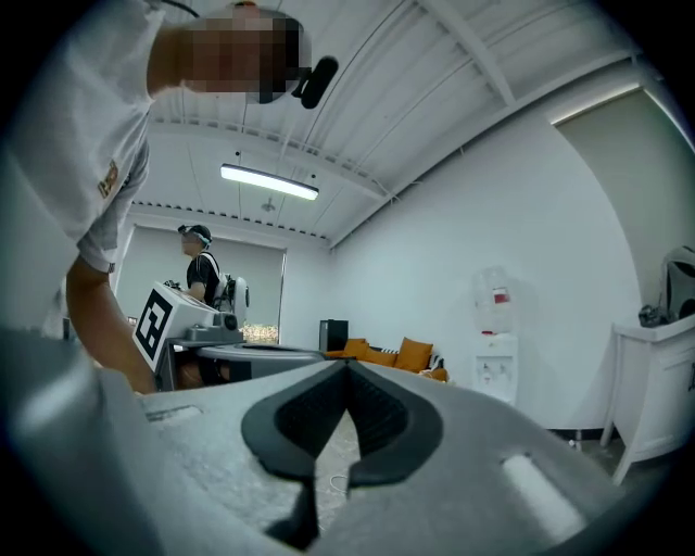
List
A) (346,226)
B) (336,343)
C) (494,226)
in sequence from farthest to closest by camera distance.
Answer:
(346,226) > (336,343) > (494,226)

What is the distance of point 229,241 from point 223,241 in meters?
0.132

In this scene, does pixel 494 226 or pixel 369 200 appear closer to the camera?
pixel 494 226

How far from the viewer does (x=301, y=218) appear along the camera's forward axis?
298.8 cm

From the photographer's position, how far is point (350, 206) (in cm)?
271.9

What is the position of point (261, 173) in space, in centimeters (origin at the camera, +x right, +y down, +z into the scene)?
(-96.0, -114.7, 147.9)

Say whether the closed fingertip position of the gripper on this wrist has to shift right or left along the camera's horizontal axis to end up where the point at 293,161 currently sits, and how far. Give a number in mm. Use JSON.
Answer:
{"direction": "left", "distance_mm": 640}

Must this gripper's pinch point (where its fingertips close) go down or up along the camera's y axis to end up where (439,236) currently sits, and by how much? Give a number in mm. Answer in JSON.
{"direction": "up", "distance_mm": 514}

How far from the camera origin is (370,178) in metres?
2.120

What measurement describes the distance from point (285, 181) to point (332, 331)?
234.4cm

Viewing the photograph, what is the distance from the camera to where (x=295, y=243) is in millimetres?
3458

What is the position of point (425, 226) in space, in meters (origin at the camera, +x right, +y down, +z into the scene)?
(0.905, -0.620, 1.805)

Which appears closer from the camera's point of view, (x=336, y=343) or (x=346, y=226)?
(x=336, y=343)

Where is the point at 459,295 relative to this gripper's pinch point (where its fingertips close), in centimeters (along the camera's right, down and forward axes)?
(104.0, 11.2, 125.2)

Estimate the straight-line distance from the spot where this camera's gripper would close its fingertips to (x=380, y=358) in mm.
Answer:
1990

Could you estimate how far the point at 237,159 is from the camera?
1.617m

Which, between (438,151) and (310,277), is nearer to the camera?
(438,151)

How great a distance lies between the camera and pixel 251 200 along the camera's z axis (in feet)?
7.856

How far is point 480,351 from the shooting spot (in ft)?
2.858

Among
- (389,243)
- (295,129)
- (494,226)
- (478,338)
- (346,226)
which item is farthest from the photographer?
(346,226)

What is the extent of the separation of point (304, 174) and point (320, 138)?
58.5cm

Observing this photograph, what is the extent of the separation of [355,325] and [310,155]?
8.382 feet

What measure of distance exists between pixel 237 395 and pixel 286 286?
132.47 inches

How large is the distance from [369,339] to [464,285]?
59.66 inches

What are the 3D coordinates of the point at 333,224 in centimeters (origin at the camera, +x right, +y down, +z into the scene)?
(-31.0, -109.2, 319.9)

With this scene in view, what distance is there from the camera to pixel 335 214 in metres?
2.912

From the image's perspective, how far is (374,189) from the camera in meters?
2.120
